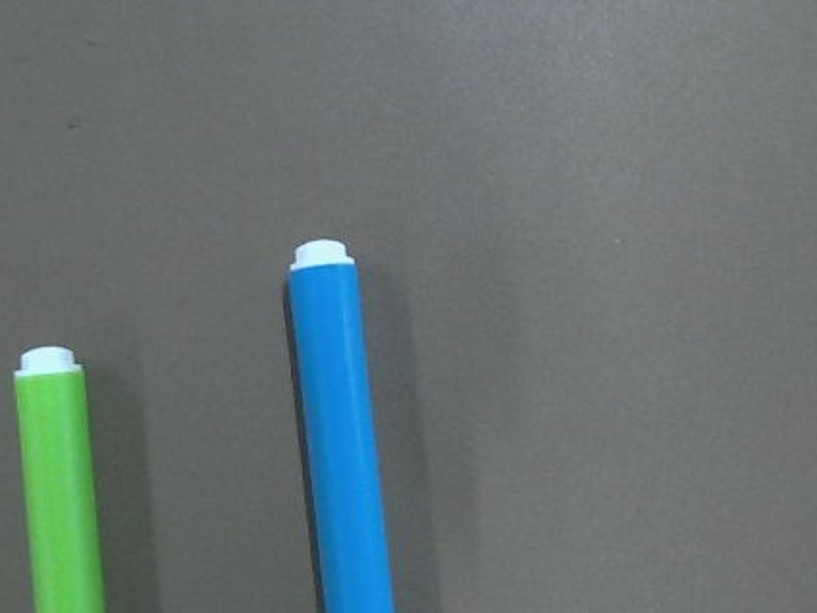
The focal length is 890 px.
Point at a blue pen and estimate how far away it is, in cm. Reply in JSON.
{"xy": [326, 305], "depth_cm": 20.3}
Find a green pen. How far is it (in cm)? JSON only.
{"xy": [51, 401], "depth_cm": 20.2}
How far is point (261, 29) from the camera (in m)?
0.220
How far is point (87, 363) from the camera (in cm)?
21.6
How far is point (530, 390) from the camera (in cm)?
21.2
